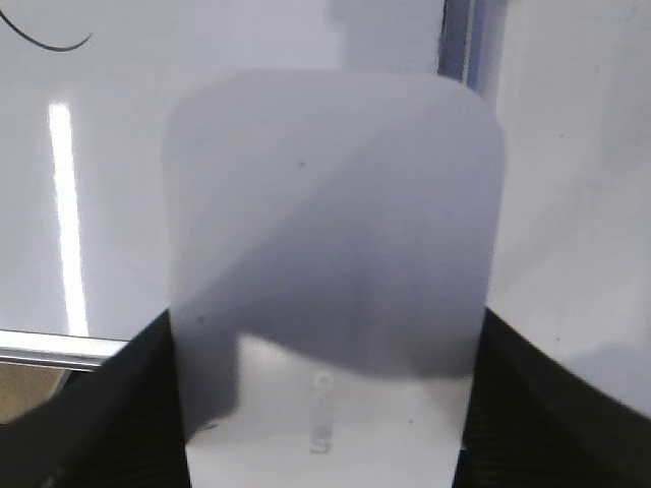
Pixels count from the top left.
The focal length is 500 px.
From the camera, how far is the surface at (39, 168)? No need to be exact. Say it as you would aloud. Twenty-seven centimetres.
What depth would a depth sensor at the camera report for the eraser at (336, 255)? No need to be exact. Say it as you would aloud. Ten centimetres.
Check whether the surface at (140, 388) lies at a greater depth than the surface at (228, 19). No.
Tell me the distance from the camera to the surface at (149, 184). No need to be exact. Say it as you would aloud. Twenty-seven centimetres.
